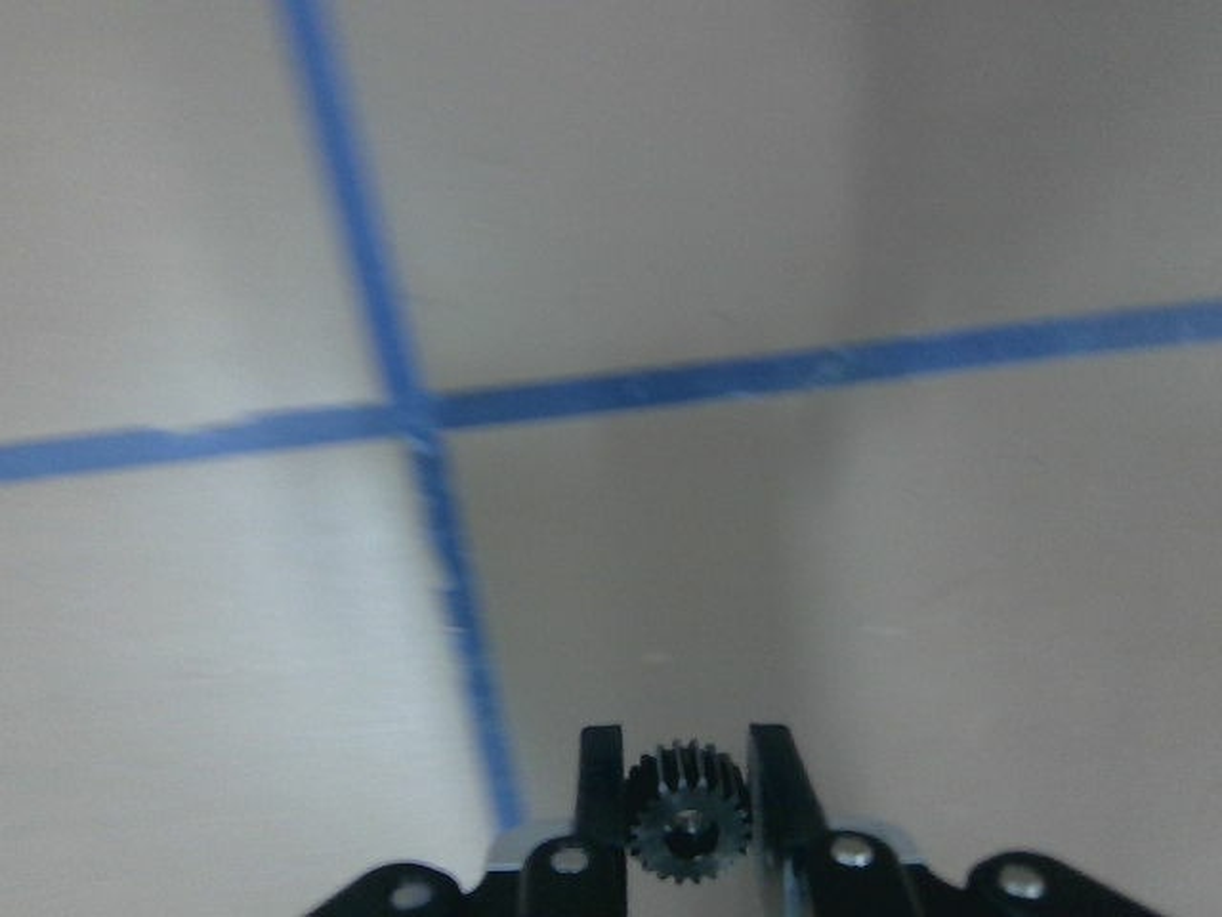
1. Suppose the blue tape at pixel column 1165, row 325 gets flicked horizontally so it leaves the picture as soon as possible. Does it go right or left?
right
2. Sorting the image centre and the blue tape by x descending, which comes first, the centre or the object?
the object
